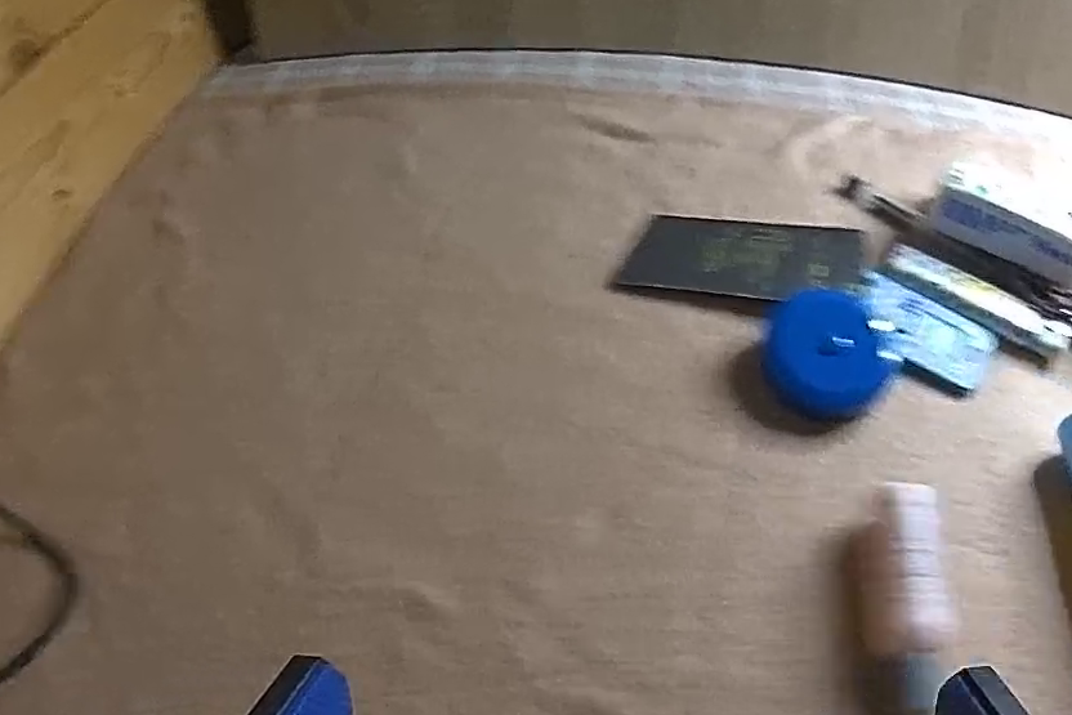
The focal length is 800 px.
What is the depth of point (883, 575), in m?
0.23
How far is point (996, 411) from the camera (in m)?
0.28
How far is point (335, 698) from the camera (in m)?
0.10
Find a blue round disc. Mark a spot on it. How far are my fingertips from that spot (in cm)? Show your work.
Where the fingertips would meet: at (640, 647), depth ≈ 13.1 cm
Blue round disc: at (829, 369), depth ≈ 27.1 cm
Ahead = object depth - fingertip depth = 27.1 - 13.1 = 14.0 cm
Right of the fingertips ≈ 6.5 cm
Down from the fingertips ≈ -6.0 cm
Distance = √(ahead² + right² + down²) = √(14.0² + 6.5² + (-6.0)²) = 16.6 cm
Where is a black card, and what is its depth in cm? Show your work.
Location: (714, 258)
Edges: (630, 252), (861, 267)
Size in pixels = √((861 - 630)² + (267 - 252)²) = 231 px
Physical size ≈ 9.5 cm
Distance from the camera = focal length · physical size / size in pixels = 800 · 9.5 / 231 = 32.9 cm
